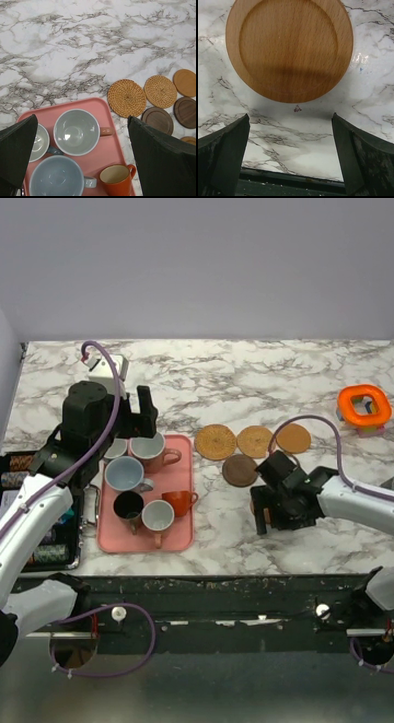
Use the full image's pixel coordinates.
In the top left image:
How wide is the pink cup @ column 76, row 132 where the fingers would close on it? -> approx. 8.1 centimetres
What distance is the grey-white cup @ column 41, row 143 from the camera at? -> approx. 30.2 centimetres
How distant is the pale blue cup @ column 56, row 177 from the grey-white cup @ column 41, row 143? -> approx. 7.3 centimetres
